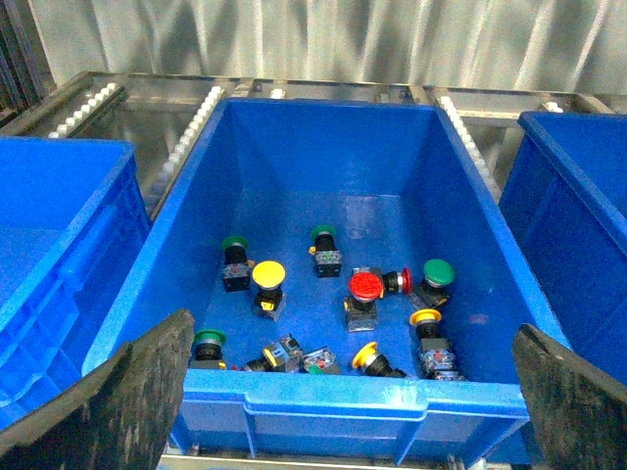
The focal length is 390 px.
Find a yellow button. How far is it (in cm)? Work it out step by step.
Pixel: (268, 273)
Opposite edges: (258, 284), (279, 263)
Apparent size = sqrt((279 - 258)**2 + (284 - 263)**2) = 30 px
Physical size ~ 3.8 cm
Distance = focal length * physical size / apparent size = 390 * 3.8 / 30 = 49.4 cm
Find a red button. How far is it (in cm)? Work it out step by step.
Pixel: (364, 284)
Opposite edges: (349, 286), (382, 286)
Apparent size = 382 - 349 = 33 px
Physical size ~ 4.0 cm
Distance = focal length * physical size / apparent size = 390 * 4.0 / 33 = 47.3 cm
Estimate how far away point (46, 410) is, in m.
0.065
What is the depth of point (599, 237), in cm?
40.9
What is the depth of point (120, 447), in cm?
6.8
